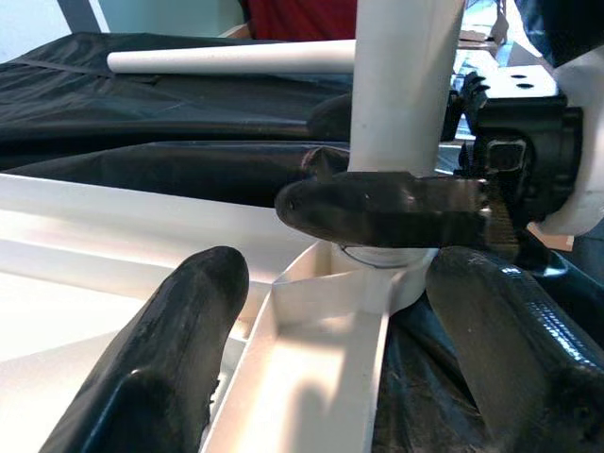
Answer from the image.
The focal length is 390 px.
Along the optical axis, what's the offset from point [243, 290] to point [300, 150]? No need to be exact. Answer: About 5 inches.
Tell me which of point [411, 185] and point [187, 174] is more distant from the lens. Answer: Point [187, 174].
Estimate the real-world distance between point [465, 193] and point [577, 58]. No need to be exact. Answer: About 2 inches.
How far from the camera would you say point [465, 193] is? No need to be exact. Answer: About 4 inches.
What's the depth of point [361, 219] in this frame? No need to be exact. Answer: About 5 inches.
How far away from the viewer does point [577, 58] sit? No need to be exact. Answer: About 5 inches.
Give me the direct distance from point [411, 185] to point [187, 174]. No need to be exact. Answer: About 6 inches.
